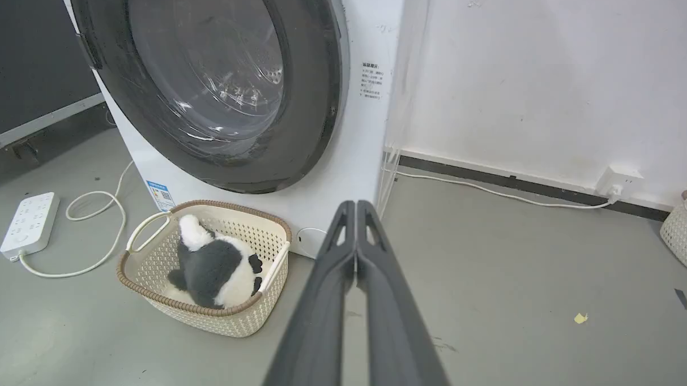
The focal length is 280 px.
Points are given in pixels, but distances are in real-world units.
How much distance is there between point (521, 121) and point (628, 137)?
0.298 metres

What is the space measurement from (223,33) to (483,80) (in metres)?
0.695

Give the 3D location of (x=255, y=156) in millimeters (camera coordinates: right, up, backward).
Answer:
(-154, 64, -486)

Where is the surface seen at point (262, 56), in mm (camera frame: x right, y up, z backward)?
(-132, 224, -453)

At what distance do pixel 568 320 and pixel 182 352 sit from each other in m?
0.828

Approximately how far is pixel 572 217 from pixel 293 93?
956 millimetres

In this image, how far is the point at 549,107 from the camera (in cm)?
77.9

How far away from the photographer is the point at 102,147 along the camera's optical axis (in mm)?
1113

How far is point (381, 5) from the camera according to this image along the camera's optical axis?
12.67 inches

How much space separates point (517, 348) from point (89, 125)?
5.916 feet

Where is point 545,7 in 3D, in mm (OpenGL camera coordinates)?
(501, 461, -654)

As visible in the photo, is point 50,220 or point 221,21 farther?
point 50,220

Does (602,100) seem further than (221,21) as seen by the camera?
Yes

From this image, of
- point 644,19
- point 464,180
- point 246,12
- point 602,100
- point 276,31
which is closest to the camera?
point 276,31

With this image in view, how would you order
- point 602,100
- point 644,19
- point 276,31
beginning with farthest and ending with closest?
1. point 602,100
2. point 644,19
3. point 276,31

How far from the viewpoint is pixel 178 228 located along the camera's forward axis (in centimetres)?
63.9

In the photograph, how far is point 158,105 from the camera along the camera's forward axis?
526 mm

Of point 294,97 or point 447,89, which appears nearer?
point 294,97

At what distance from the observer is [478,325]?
23.47 inches

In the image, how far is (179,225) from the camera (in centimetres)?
63.8

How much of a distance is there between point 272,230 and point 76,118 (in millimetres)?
1409

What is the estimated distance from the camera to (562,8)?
0.643 meters

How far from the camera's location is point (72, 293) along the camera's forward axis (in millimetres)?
620
